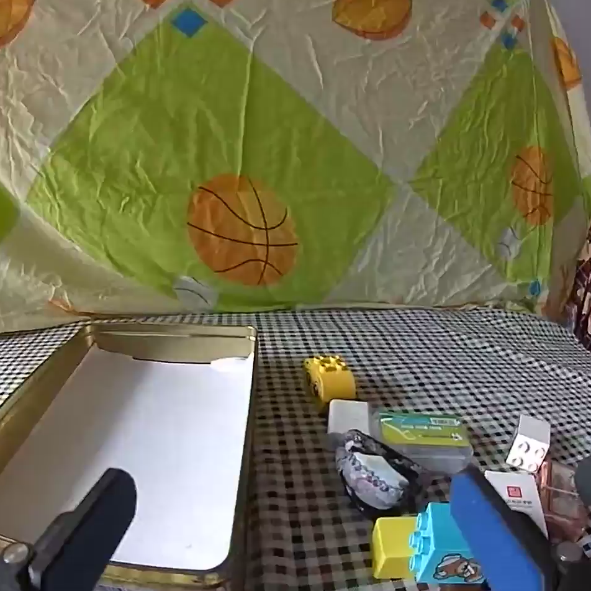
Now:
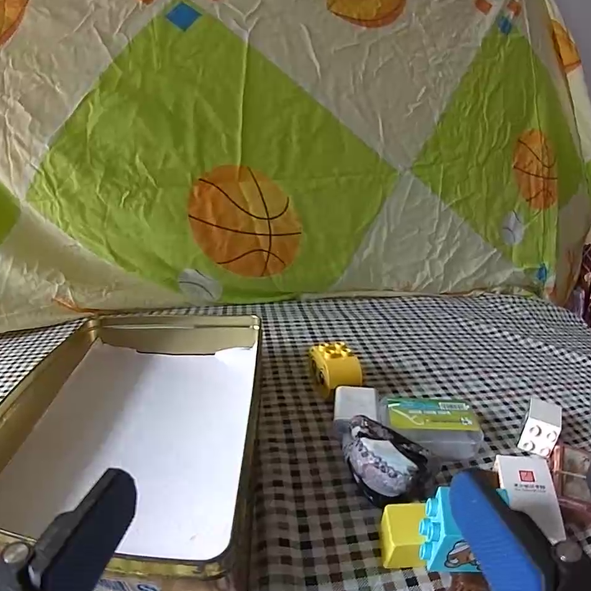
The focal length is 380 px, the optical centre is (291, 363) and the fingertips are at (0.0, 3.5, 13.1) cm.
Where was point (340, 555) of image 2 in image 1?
[332, 565]
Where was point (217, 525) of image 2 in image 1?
[215, 534]
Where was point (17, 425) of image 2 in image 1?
[14, 429]
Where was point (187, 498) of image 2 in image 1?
[184, 506]
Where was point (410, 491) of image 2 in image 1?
[401, 504]
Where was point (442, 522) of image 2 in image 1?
[432, 536]
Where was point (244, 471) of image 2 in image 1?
[242, 480]
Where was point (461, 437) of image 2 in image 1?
[452, 452]
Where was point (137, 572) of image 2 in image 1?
[136, 579]
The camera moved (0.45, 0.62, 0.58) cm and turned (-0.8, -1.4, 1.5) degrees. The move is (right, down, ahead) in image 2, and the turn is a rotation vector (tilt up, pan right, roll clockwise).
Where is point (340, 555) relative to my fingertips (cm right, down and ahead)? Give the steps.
Match in image 1: (332, 565)
Lens distortion: too large to triangulate
Depth ~ 19.5 cm
Right of the camera ~ 2.8 cm
Down from the camera ~ 10.9 cm
Offset = (right, down, depth) - fingertips = (2.8, 10.9, 19.5) - (0.0, 3.5, 13.1) = (2.8, 7.4, 6.4) cm
Is that point where the fingertips would close? no
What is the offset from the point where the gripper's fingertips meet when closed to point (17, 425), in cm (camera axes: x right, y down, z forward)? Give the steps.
Match in image 1: (14, 429)
Lens distortion: significant, but it mostly cancels in the depth
Corrected for the turn = (14, 429) rotated by (0.8, 1.4, -1.5) degrees = (30, 429)
Disparity in x = 30 - 17 = 13 px
Pixels from centre = 30 - 291 = -261 px
Depth = (focal length * move right - pixels from centre * move ahead) / disparity = (380 * 0.45 - (-261) * 0.58) / 13 = (171 - (-151.38)) / 13 = 322.38 / 13 = 24.8 cm
Right of the camera ~ -22.4 cm
Down from the camera ~ 5.1 cm
Offset = (right, down, depth) - fingertips = (-22.4, 5.1, 24.8) - (0.0, 3.5, 13.1) = (-22.4, 1.6, 11.7) cm
Is that point where the fingertips would close? no
